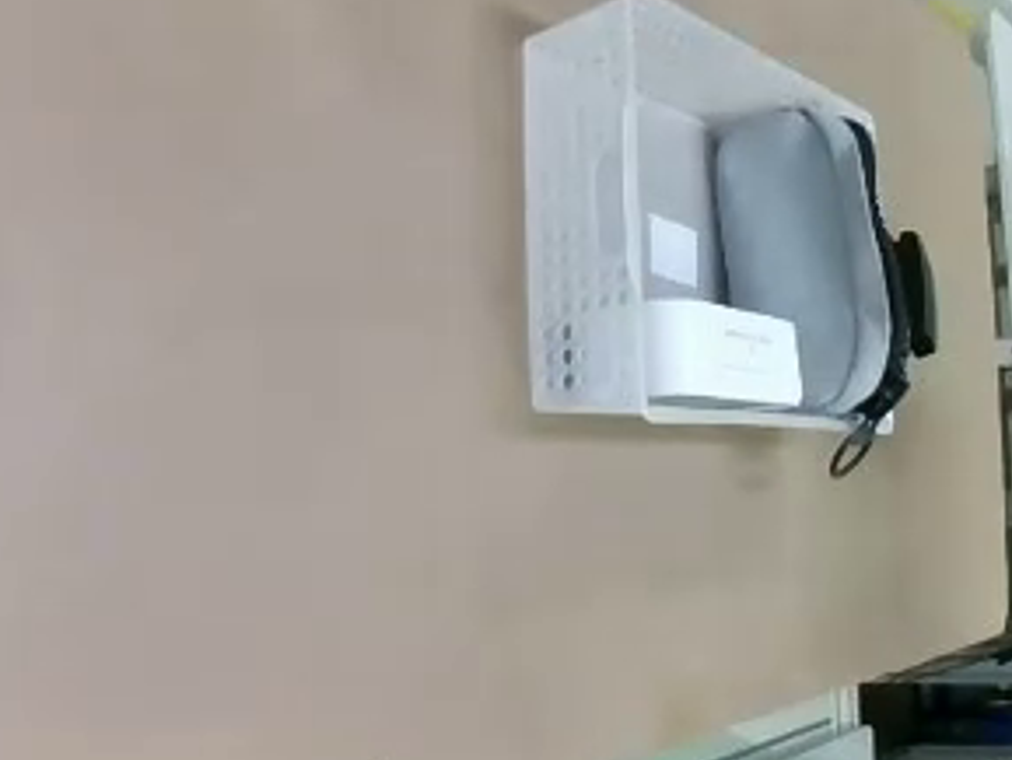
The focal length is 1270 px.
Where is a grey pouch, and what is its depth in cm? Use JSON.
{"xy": [814, 260], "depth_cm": 75.5}
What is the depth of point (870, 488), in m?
0.946
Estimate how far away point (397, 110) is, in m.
0.560
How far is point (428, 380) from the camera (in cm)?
56.7
